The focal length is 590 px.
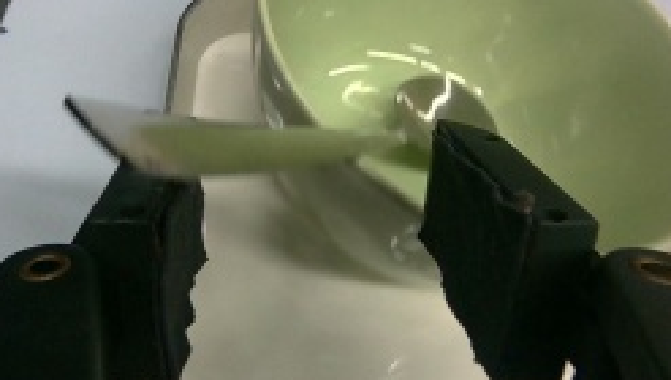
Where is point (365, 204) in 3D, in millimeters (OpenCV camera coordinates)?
(5, 2, 107)

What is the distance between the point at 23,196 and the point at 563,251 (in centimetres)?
13.9

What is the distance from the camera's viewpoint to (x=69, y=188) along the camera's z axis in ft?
0.529

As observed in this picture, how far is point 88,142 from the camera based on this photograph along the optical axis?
6.69 inches

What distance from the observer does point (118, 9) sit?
0.198m

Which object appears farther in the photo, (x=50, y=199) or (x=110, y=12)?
(x=110, y=12)

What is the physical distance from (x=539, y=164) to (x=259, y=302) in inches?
3.97

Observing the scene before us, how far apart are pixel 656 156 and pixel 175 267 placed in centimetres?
13.7

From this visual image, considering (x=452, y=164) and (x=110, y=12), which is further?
(x=110, y=12)

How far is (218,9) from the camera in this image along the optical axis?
193mm

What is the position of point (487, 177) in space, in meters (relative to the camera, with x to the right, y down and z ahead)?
(0.021, -0.002, 0.088)

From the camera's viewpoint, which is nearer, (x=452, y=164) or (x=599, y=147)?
(x=452, y=164)

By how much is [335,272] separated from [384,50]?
3.13 inches

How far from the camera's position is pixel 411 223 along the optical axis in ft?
0.336

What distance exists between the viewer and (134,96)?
0.600 feet

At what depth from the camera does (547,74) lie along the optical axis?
0.198 m

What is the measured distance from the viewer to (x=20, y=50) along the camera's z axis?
177mm

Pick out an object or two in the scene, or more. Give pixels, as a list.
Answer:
- spoon [256,145]
